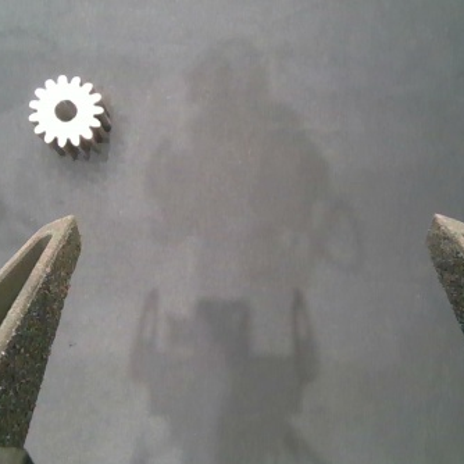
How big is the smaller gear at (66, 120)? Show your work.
Actual span ≈ 4.8 cm
Opposite edges: (48, 142), (93, 89)
Apparent span = √((93 - 48)² + (142 - 89)²) = 70 px
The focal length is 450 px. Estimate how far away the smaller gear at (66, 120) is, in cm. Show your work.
Depth = focal length · actual span / apparent span = 450 · 4.8 / 70 = 30.9 cm
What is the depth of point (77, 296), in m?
0.324
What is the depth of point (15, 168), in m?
0.331
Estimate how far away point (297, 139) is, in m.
0.339
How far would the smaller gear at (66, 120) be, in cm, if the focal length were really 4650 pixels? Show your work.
Depth = focal length · actual span / apparent span = 4650 · 4.8 / 70 = 318.9 cm
